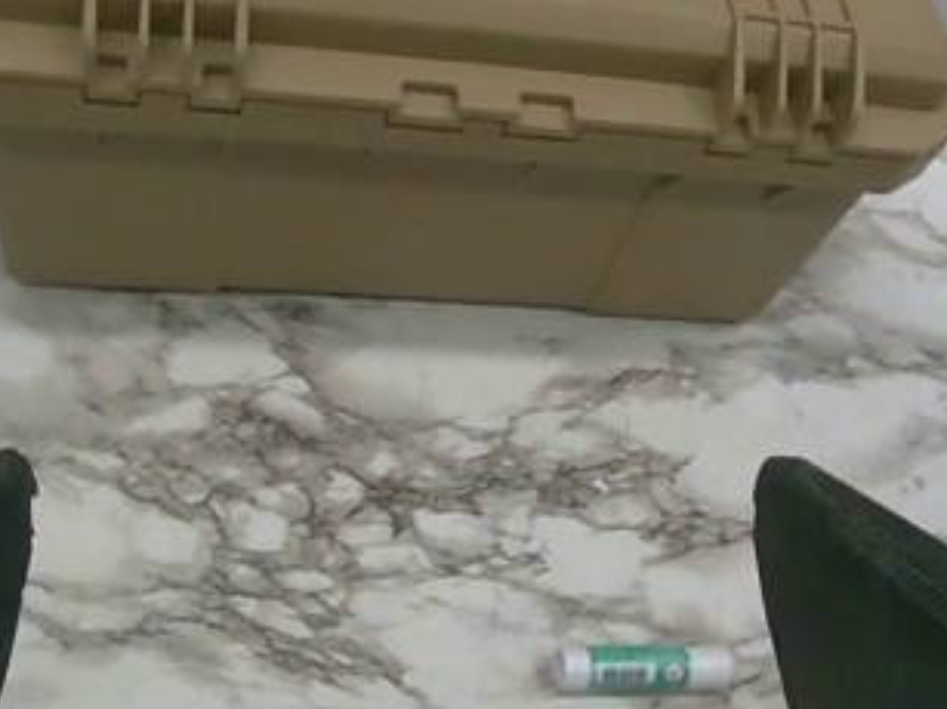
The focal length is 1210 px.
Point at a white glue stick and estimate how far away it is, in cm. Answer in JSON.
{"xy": [578, 670], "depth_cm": 55.6}
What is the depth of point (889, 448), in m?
0.669
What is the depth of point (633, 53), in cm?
49.7
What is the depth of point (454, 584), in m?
0.572
